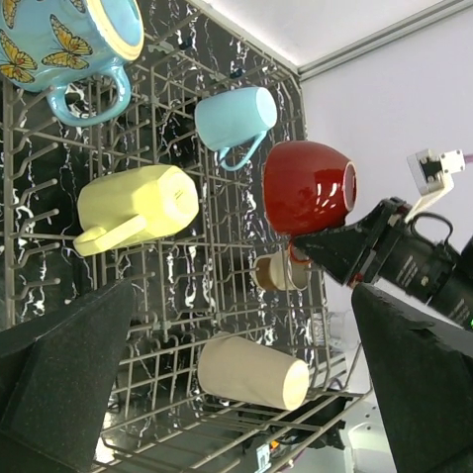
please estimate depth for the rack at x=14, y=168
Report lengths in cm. I'd say 41.4 cm.
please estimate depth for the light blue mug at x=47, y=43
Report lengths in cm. I'd say 31.6 cm.
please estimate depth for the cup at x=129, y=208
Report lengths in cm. I'd say 37.9 cm.
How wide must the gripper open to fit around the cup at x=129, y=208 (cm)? Somewhere near 7.4 cm.
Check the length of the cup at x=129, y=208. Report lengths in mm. around 128 mm
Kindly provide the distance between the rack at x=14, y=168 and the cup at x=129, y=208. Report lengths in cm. Somewhere around 14.8 cm.
